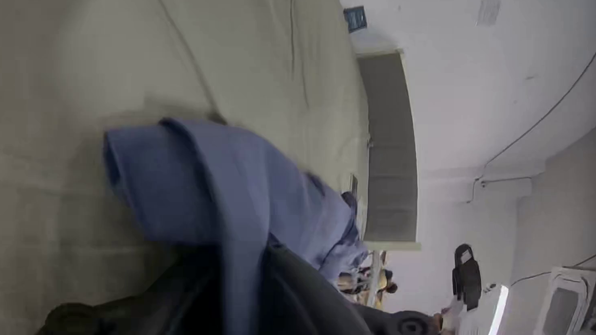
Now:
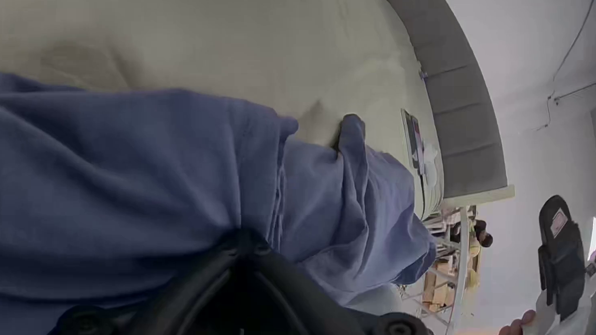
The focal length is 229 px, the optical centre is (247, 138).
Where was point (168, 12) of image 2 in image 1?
[313, 134]
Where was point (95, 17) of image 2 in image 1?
[304, 138]
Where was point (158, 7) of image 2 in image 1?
[312, 131]
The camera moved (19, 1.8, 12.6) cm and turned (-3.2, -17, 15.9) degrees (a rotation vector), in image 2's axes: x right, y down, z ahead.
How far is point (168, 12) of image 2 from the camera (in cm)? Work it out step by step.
In image 1: (313, 134)
Lens distortion: too large to triangulate
Depth ≈ 10.7 cm
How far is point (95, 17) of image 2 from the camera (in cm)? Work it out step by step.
In image 1: (304, 138)
Lens distortion: too large to triangulate
Depth ≈ 8.0 cm
